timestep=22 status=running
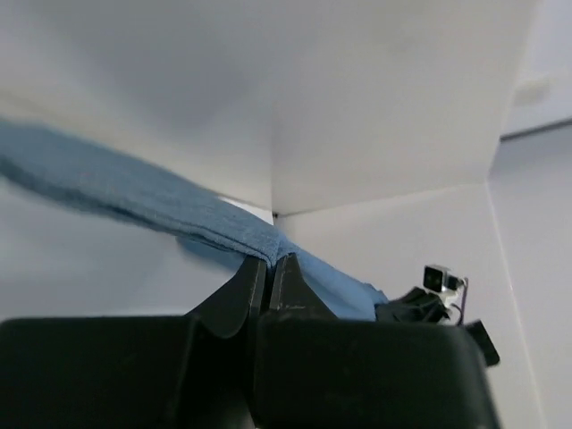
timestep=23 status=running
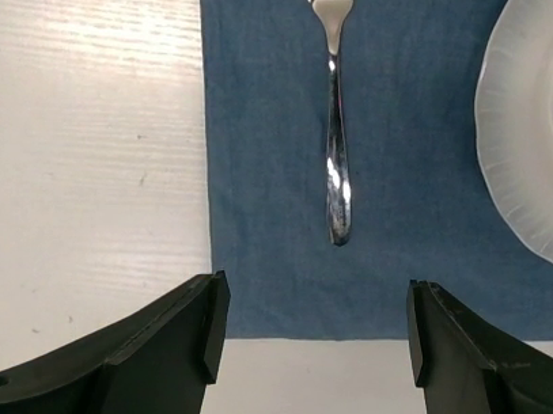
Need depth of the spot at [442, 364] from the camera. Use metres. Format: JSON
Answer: {"answer_m": 0.107}
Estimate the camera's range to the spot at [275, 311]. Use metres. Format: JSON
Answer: {"answer_m": 0.347}
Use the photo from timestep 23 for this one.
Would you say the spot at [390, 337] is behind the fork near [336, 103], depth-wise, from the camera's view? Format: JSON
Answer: {"answer": true}
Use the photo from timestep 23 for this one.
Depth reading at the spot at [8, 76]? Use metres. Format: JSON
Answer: {"answer_m": 0.317}
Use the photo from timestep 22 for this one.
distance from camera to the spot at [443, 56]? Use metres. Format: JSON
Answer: {"answer_m": 0.377}
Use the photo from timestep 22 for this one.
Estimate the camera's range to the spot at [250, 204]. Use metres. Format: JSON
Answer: {"answer_m": 0.893}
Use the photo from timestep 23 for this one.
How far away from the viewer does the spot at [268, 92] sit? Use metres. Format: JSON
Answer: {"answer_m": 0.305}
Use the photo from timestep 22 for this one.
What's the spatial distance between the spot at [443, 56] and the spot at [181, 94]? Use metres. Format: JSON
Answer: {"answer_m": 0.285}
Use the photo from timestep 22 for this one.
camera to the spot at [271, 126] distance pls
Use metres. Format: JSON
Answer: {"answer_m": 0.472}
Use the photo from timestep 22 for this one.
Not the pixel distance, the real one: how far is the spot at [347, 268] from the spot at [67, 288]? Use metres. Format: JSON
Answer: {"answer_m": 0.697}
